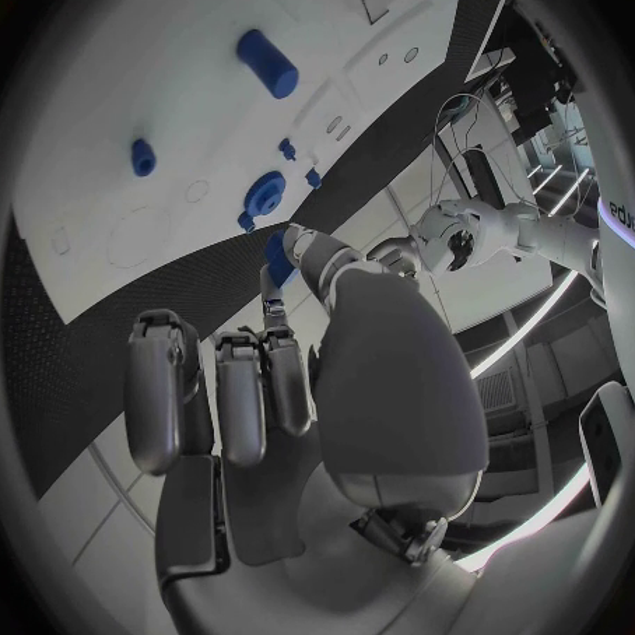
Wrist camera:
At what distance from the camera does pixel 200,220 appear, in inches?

7 inches.

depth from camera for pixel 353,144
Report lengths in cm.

28 centimeters.

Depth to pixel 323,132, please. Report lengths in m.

0.19 meters.

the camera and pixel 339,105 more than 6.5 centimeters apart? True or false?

True.

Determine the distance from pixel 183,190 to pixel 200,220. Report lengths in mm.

54 millimeters.

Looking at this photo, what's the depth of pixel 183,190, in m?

0.12 meters.

